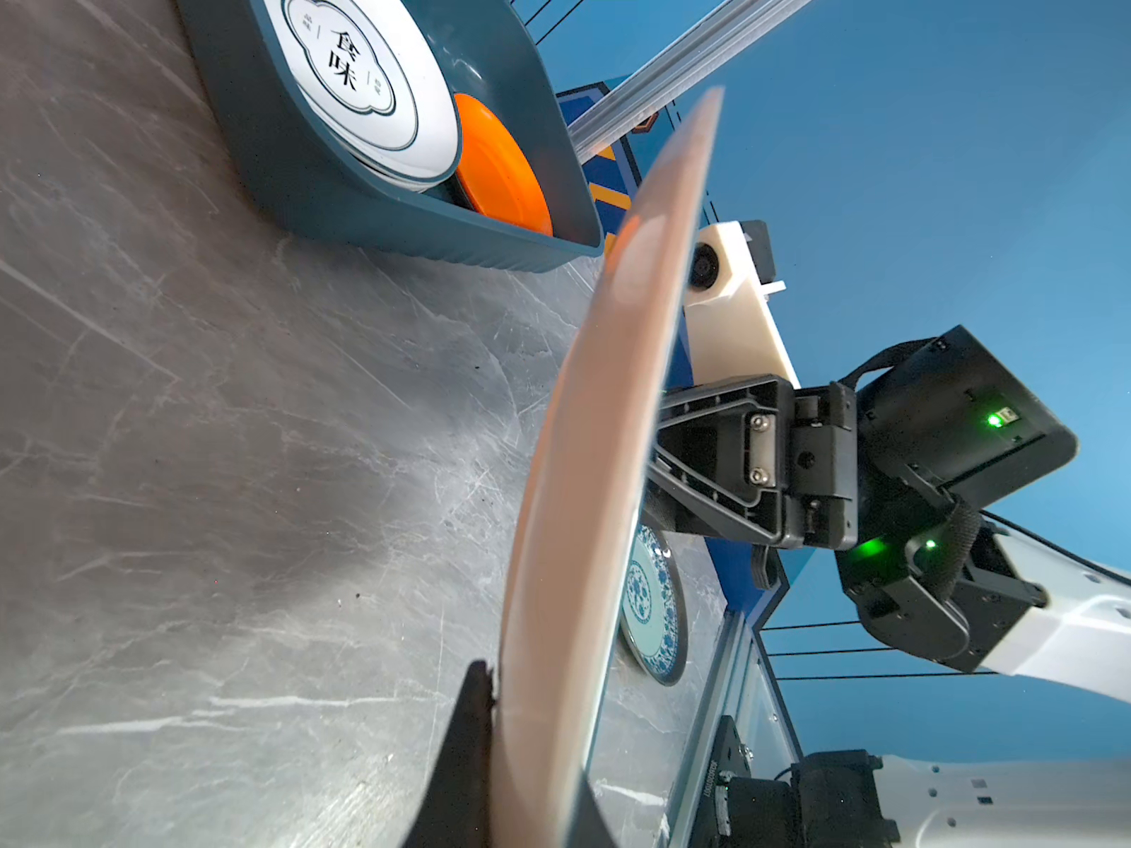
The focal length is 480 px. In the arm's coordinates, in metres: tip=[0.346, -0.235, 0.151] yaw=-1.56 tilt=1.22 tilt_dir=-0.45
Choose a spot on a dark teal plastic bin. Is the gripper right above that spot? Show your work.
Dark teal plastic bin: at (309, 184)
Going straight down, the gripper lands at: (197, 706)
Error right in the picture: about -0.032 m (measured parallel to the ground, though from here the point appears right of the landing spot)
Error up in the picture: about 0.195 m
Picture right, in the arm's axes = (cos(yaw), sin(yaw)) = (cos(-1.56), sin(-1.56)) = (0.011, -1.000)
Picture up, in the arm's axes = (-sin(yaw), cos(yaw)) = (1.000, 0.011)
Move = error right * picture right + error up * picture up = -0.032 * (0.011, -1.000) + 0.195 * (1.000, 0.011) = (0.195, 0.034) m
New position = tip + move = (0.346, -0.235) + (0.195, 0.034) = (0.541, -0.201) m
Length of the move = sqrt(0.195^2 + 0.034^2) = 0.198 m
Lined up (within 0.02 m)? 0.198 >= 0.02, so no
